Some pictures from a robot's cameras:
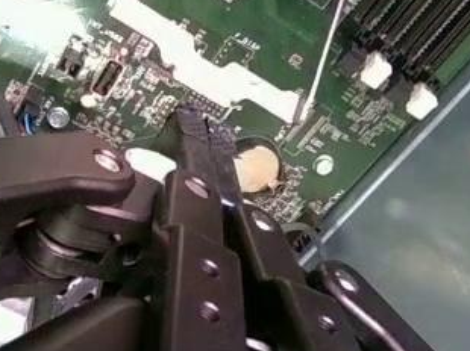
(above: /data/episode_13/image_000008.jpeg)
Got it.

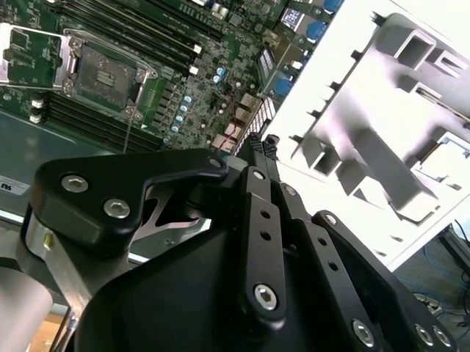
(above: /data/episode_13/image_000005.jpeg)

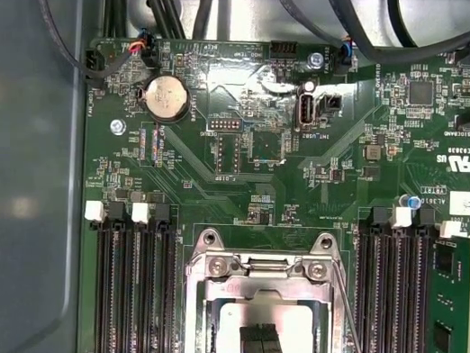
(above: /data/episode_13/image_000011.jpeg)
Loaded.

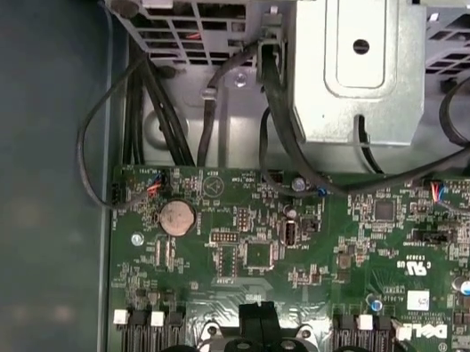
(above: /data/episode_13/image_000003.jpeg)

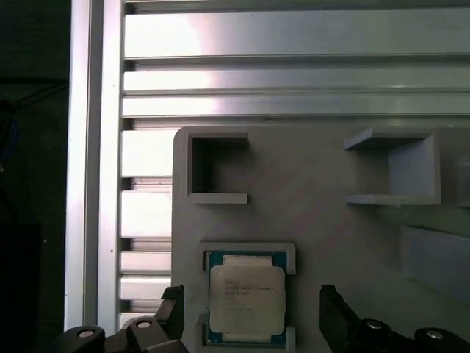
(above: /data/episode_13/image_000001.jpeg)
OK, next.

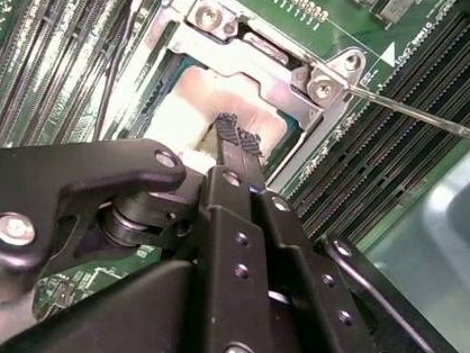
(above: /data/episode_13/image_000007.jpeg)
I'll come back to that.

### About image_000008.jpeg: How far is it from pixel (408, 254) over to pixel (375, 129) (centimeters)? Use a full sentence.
Measured in 3D, the distance from pixel (408, 254) to pixel (375, 129) is 5.1 centimeters.

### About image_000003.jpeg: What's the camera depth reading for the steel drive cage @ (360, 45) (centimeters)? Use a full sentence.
The distance between the camera and the steel drive cage @ (360, 45) comes out to 13.0 centimeters.

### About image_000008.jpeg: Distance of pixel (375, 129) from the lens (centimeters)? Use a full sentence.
Pixel (375, 129) appears at a camera distance of 23.2 centimeters.

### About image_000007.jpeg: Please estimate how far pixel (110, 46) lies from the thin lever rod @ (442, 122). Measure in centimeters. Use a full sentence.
The distance from pixel (110, 46) to the thin lever rod @ (442, 122) is 10.3 centimeters.

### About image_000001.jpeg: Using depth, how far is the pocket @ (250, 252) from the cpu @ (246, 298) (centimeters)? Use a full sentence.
Between the pocket @ (250, 252) and the cpu @ (246, 298), the distance is 2.5 centimeters.

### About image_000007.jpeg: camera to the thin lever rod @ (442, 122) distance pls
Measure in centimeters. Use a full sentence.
The estimated depth of the thin lever rod @ (442, 122) from the camera is 11.8 centimeters.

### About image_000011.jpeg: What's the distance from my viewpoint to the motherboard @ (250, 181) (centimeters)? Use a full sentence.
The scene depth at the motherboard @ (250, 181) is 17.2 centimeters.

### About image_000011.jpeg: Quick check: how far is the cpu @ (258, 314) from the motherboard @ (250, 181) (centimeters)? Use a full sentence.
The cpu @ (258, 314) and the motherboard @ (250, 181) sit about 6.2 centimeters from each other.

